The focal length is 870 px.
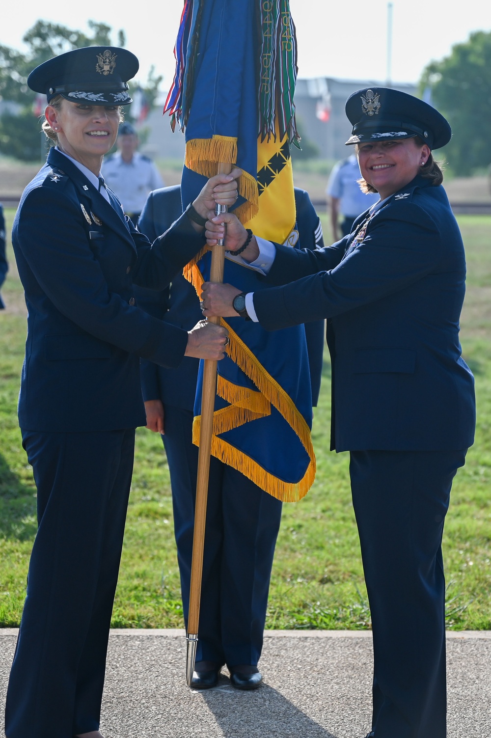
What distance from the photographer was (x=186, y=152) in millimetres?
3502

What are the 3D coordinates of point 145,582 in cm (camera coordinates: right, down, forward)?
(-53, 114, 465)

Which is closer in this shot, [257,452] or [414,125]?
[414,125]

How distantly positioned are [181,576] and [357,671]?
2.79 ft

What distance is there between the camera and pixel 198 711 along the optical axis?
3.39 meters

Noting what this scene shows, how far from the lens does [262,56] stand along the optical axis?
3.37 metres

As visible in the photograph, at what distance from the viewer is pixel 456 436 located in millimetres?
3025

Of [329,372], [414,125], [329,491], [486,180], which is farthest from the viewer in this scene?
[486,180]

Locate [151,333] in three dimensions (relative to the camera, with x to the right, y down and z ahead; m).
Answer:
(-0.33, -0.12, 3.07)

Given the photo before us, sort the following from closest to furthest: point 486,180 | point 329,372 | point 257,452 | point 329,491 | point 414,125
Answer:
point 414,125 < point 257,452 < point 329,491 < point 329,372 < point 486,180

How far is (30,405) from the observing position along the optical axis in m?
2.94

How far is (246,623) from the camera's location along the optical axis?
368 cm

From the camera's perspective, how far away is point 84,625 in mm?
3051

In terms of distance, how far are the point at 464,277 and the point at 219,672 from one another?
1949 millimetres

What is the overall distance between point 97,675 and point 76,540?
22.8 inches

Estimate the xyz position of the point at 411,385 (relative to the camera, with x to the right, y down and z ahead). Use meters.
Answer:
(0.57, 0.06, 2.99)

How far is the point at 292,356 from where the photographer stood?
3645 mm

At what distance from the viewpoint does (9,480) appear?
20.6 feet

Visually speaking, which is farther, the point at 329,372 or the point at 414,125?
the point at 329,372

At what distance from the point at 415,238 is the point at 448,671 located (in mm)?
1918

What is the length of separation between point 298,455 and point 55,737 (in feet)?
4.59

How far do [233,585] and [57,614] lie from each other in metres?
0.94

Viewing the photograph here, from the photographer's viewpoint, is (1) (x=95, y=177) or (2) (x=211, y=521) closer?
(1) (x=95, y=177)
